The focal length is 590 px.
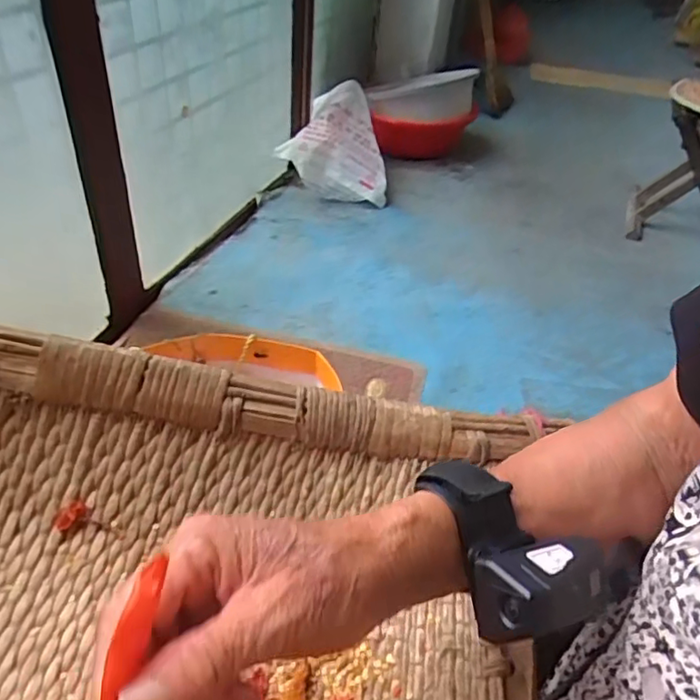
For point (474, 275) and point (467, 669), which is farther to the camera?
point (474, 275)

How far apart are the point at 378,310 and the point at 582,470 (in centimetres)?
94.1

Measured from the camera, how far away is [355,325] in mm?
1198

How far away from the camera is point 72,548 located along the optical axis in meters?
0.37

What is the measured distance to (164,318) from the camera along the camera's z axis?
122.5 centimetres

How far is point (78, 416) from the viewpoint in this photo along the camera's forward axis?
0.39 meters

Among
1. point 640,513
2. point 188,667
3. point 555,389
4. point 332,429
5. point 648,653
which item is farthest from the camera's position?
point 555,389

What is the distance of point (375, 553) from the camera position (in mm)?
237

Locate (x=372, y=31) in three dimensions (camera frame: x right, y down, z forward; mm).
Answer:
(49, -705, 1306)

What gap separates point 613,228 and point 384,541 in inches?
62.59

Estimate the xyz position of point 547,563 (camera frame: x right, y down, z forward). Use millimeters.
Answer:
(84, 90, 251)

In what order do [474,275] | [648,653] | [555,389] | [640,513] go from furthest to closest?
1. [474,275]
2. [555,389]
3. [640,513]
4. [648,653]

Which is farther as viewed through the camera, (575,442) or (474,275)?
(474,275)

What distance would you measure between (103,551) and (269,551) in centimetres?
19.3

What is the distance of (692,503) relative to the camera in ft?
0.88

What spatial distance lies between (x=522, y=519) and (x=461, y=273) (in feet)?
3.66

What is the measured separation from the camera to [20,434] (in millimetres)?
384

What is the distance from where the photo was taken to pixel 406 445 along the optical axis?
1.327 feet

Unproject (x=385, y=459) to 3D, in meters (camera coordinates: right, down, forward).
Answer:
(0.024, 0.075, 0.406)

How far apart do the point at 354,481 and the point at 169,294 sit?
3.331ft

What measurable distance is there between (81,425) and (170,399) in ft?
0.20

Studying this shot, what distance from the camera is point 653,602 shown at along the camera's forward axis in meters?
0.26

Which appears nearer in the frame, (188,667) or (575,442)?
(188,667)
